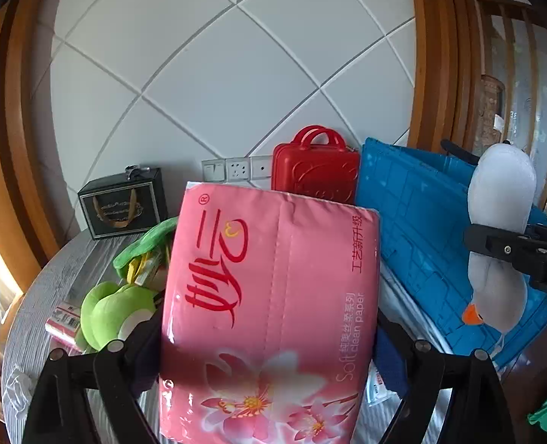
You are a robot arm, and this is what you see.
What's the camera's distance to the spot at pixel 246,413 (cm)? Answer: 7.0 centimeters
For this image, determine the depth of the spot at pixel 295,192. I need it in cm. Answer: 72.0 centimeters
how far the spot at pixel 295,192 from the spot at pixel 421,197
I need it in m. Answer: 0.399 meters
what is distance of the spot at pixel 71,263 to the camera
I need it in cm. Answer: 52.2 centimeters
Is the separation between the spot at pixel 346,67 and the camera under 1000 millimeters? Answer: yes
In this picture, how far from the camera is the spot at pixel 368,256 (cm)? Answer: 9.3 centimeters
